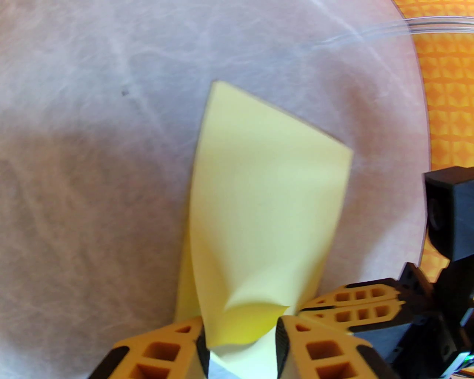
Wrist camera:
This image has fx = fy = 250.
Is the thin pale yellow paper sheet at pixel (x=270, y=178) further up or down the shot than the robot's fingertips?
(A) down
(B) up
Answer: B
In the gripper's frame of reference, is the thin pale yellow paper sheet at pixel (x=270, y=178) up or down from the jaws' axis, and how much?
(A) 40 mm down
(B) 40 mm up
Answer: B
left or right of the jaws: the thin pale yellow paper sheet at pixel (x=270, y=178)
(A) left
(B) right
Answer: B
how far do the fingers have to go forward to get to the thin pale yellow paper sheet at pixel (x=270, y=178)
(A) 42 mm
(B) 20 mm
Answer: A
